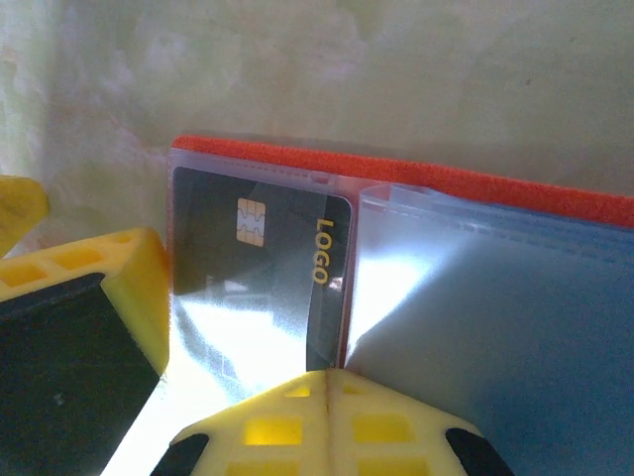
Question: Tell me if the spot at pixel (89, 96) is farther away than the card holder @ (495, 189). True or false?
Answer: true

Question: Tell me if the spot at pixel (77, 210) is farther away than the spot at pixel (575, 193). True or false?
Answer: true

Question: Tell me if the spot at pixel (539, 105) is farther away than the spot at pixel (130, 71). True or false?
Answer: false

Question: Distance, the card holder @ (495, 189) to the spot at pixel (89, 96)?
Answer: approx. 13.4 cm

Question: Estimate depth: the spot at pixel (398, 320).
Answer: approx. 8.2 cm

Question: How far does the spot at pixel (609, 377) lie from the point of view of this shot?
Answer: approx. 6.4 cm

